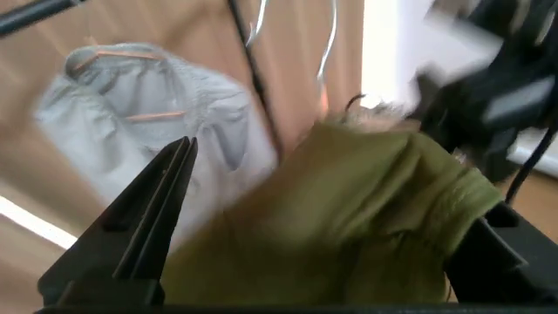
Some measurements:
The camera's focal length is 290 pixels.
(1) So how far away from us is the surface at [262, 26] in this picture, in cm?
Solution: 90.0 cm
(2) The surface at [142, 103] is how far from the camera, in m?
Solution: 0.550 m
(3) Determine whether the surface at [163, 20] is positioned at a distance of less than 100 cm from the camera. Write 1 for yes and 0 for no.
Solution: 1
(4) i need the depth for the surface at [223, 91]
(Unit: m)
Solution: 0.474 m
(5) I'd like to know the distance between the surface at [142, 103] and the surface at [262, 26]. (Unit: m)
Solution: 0.511 m
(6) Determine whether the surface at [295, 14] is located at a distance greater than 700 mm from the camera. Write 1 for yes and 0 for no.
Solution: 1
